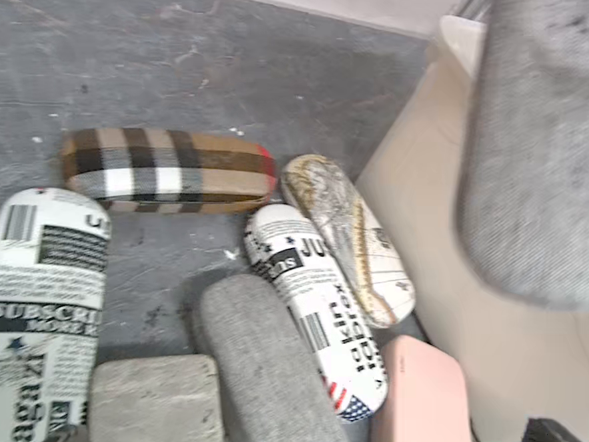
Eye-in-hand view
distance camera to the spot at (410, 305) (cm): 37.2
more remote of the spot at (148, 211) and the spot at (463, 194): spot at (148, 211)
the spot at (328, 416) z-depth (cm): 28.0
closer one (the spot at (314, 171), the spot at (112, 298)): spot at (112, 298)
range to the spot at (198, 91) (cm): 43.8
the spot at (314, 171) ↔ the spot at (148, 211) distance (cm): 14.7
